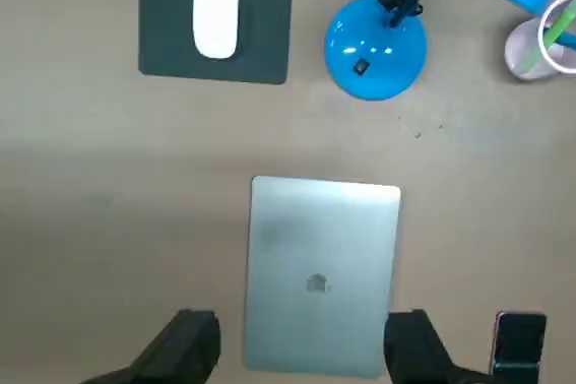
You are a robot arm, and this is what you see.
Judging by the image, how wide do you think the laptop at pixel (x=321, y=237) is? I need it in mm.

Roughly 213 mm.

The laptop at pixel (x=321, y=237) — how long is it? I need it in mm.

Somewhere around 301 mm.

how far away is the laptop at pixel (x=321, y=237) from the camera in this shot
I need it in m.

Maybe 0.576 m.

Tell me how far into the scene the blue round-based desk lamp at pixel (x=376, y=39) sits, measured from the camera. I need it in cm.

Maybe 52.8 cm.

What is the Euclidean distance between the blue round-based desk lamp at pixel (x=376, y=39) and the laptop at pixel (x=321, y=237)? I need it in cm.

Roughly 28.6 cm.

